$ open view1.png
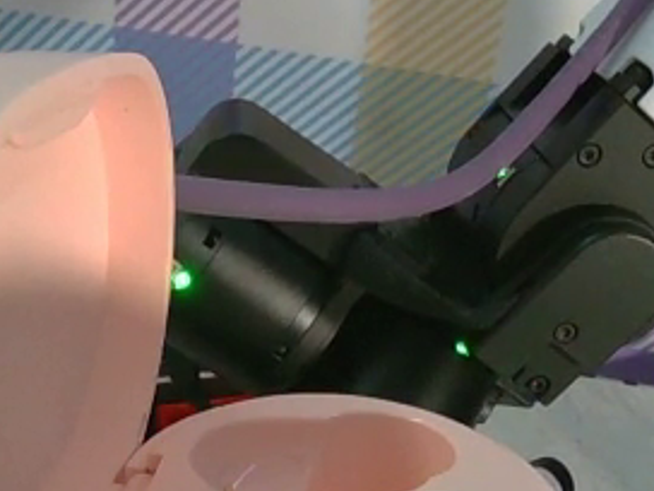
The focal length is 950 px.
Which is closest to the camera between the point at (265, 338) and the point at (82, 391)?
Weighing the point at (265, 338) against the point at (82, 391) for camera distance, the nearer is the point at (82, 391).
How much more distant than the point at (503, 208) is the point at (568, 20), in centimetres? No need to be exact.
Relative to the camera, the point at (568, 20) is deeper than the point at (503, 208) by 37 centimetres.
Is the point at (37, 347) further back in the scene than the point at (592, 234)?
No.
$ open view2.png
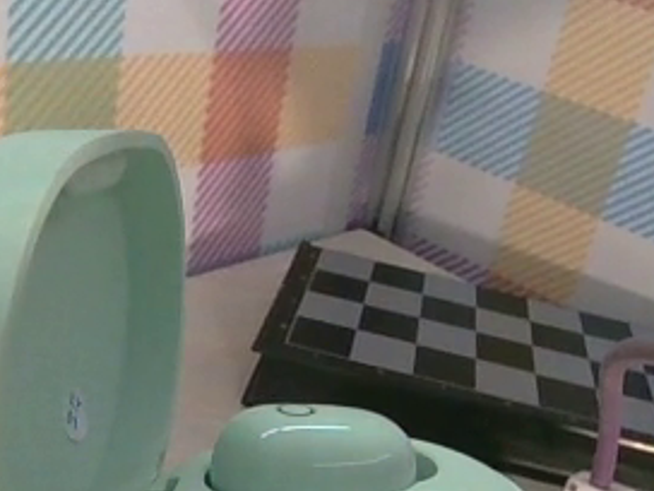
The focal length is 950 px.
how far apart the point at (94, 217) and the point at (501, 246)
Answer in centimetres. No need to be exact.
Taking depth into account, the point at (94, 217) and the point at (501, 246) are 83 centimetres apart.
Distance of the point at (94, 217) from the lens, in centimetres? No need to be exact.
Seen from the camera, the point at (94, 217) lies at a depth of 9 centimetres.
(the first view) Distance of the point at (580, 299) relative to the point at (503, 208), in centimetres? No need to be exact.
The distance from the point at (503, 208) to the point at (580, 299) is 3 centimetres.
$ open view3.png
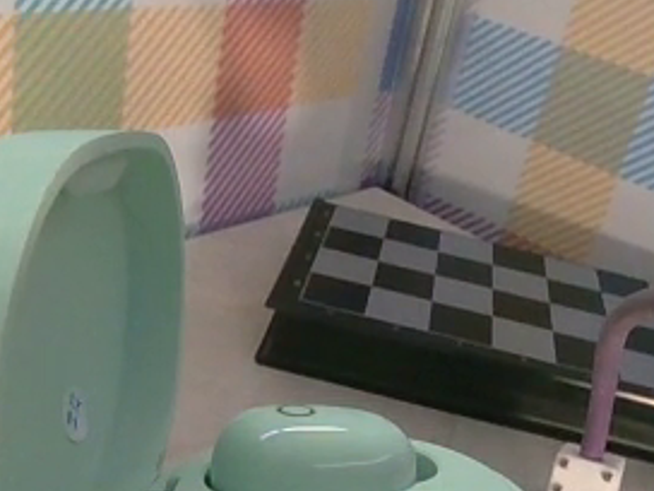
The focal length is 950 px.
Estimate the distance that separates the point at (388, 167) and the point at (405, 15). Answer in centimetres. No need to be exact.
Going straight from the point at (388, 167) to the point at (405, 15) covers 15 centimetres.
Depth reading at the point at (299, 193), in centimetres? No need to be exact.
Along the camera's viewing axis, the point at (299, 193) is 85 centimetres out.
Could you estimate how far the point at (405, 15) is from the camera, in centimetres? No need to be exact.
The point at (405, 15) has a depth from the camera of 87 centimetres.
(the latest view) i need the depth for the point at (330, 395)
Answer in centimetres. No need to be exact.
Along the camera's viewing axis, the point at (330, 395) is 56 centimetres out.
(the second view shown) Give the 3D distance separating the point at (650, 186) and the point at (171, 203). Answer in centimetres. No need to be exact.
The direct distance between the point at (650, 186) and the point at (171, 203) works out to 76 centimetres.
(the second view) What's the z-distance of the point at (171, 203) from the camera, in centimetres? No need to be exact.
In camera coordinates, the point at (171, 203) has a depth of 10 centimetres.
